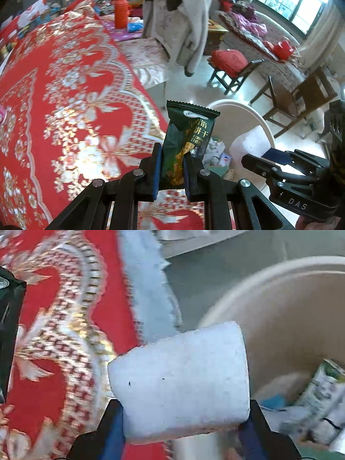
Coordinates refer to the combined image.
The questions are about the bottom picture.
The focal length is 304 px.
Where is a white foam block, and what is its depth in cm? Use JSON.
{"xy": [180, 381], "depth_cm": 11.1}
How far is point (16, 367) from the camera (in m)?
0.236
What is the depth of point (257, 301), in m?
0.263
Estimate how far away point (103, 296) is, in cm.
24.8
